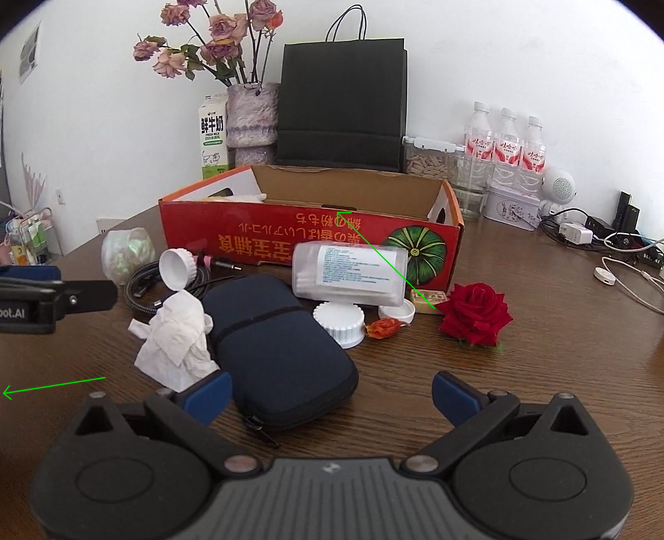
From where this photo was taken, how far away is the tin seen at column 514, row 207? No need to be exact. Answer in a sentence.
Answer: The camera depth at the tin seen at column 514, row 207 is 48 cm.
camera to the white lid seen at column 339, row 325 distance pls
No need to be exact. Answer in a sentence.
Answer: The white lid seen at column 339, row 325 is at a depth of 22 cm.
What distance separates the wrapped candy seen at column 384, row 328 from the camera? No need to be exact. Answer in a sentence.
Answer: From the viewpoint of this photo, the wrapped candy seen at column 384, row 328 is 22 cm away.
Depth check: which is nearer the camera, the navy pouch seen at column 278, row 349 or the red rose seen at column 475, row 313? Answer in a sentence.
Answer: The navy pouch seen at column 278, row 349 and the red rose seen at column 475, row 313 differ in depth, and the closer of them is the navy pouch.
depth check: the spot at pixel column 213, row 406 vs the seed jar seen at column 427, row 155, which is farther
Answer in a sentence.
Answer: Of the spot at pixel column 213, row 406 and the seed jar seen at column 427, row 155, the camera is farther from the seed jar seen at column 427, row 155.
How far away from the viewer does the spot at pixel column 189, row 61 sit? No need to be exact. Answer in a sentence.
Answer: Seen from the camera, the spot at pixel column 189, row 61 lies at a depth of 47 cm.
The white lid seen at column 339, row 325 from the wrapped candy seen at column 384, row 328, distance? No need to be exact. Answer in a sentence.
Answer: The real-world distance between the white lid seen at column 339, row 325 and the wrapped candy seen at column 384, row 328 is approximately 3 cm.
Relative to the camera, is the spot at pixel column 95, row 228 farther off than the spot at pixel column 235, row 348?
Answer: yes
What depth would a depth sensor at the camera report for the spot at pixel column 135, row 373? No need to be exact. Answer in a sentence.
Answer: From where the picture was taken, the spot at pixel column 135, row 373 is about 19 cm away.
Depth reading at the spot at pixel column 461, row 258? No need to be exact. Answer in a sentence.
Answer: The spot at pixel column 461, row 258 has a depth from the camera of 36 cm.
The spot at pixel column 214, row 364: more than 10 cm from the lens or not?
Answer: yes
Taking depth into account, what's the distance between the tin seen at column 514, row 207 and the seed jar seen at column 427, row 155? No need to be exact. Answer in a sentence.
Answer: The actual distance between the tin seen at column 514, row 207 and the seed jar seen at column 427, row 155 is close to 19 cm.
